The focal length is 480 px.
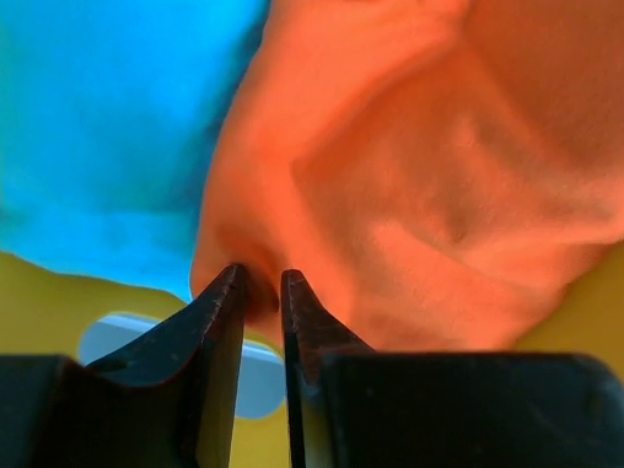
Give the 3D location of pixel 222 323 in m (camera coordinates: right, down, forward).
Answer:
(-0.019, 0.019, 0.103)

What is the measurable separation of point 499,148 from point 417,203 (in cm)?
2.5

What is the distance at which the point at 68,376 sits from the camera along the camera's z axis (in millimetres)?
37

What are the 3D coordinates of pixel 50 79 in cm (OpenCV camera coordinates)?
(-7.1, -4.2, 12.4)

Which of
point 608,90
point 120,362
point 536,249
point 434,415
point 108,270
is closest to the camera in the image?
point 434,415

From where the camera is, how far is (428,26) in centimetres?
12.0

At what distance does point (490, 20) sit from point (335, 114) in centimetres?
4.3

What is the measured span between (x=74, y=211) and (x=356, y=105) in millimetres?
97

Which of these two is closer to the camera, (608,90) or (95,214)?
(608,90)

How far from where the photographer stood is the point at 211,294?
4.67 inches

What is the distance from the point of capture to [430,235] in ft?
0.443

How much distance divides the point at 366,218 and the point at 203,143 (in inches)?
2.04

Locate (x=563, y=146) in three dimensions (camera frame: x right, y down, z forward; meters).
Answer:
(0.058, -0.020, 0.116)

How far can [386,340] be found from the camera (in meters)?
0.162

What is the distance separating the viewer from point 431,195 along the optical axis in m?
0.131

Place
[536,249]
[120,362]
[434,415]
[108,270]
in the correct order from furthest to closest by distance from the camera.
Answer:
1. [108,270]
2. [536,249]
3. [120,362]
4. [434,415]

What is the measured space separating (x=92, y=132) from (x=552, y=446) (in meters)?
0.137

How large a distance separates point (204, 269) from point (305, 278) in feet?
0.107

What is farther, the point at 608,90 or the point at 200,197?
the point at 200,197

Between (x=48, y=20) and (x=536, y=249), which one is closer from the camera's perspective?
(x=48, y=20)

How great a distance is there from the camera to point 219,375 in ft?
0.312

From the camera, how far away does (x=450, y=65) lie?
12.5 centimetres

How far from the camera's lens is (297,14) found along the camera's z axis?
11.1 centimetres
